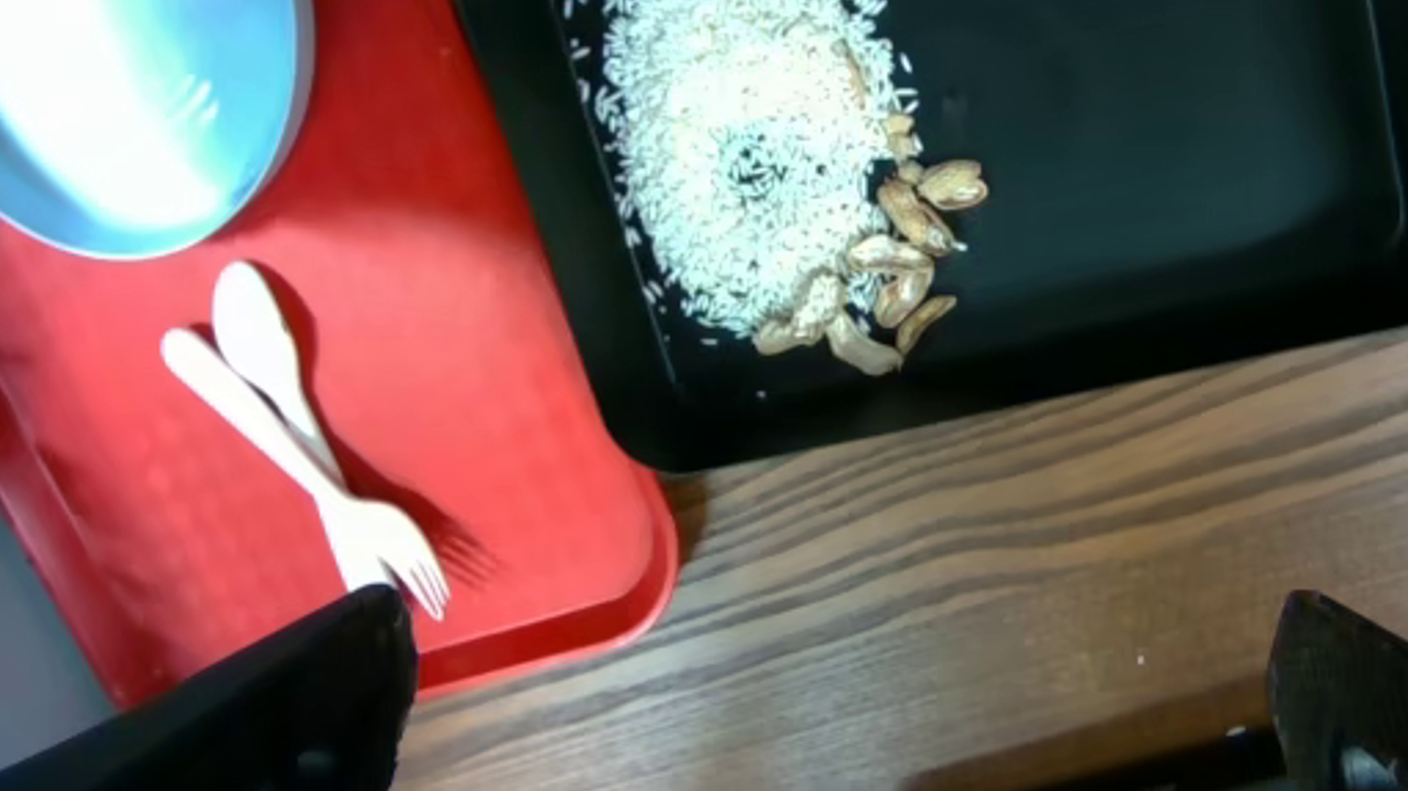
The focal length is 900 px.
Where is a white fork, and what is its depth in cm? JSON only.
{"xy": [373, 522], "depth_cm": 35.7}
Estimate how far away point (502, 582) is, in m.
0.36
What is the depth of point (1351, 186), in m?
0.27
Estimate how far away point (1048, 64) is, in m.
0.28
